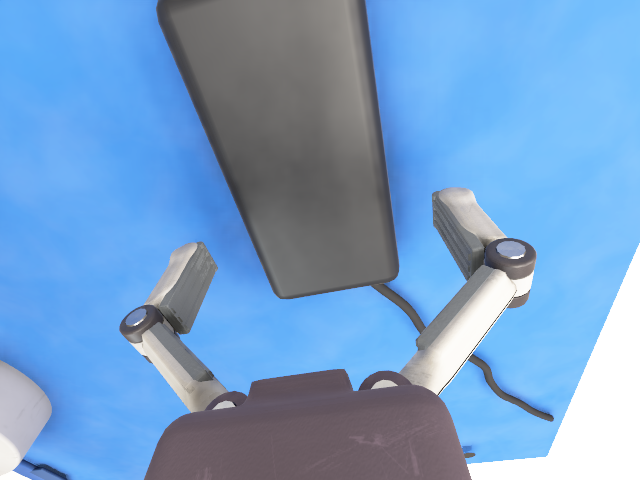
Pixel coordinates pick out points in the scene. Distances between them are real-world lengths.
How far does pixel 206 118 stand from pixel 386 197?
7.9 centimetres

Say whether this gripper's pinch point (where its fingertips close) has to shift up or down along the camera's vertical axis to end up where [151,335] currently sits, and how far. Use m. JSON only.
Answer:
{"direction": "down", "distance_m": 0.032}

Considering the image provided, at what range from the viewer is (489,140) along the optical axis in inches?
5.61

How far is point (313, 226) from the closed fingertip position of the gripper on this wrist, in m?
0.01

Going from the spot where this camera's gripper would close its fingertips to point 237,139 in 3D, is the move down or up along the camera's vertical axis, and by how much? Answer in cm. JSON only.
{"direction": "up", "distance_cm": 3.6}

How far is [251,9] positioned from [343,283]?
119mm

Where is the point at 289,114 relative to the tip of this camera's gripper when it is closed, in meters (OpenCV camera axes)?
(-0.010, -0.043, -0.011)

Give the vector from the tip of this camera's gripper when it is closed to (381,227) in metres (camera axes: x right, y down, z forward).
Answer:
(0.030, -0.002, 0.015)

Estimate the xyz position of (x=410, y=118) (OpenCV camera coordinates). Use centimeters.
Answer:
(3.9, -5.2, 13.7)

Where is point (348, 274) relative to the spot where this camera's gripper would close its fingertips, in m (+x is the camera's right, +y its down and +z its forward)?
(0.016, 0.021, 0.030)

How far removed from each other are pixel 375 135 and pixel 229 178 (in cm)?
6.2

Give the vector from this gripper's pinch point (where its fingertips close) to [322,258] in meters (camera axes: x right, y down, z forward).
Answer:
(0.003, 0.013, 0.025)

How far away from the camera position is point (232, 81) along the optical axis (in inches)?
4.42

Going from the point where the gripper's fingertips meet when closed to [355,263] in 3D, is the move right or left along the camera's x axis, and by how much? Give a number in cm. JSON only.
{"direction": "right", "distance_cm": 1.9}

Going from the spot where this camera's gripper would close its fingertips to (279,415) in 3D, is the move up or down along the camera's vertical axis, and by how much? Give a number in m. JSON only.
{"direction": "down", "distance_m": 0.034}

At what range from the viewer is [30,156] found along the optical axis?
14.6cm

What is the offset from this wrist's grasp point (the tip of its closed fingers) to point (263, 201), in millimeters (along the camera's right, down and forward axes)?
(-23, -13, 8)

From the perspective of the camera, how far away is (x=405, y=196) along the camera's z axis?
0.521ft

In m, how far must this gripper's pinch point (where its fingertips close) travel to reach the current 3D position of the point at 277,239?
0.03

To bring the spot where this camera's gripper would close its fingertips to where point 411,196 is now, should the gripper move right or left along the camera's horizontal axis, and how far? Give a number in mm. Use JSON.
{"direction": "right", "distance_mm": 48}
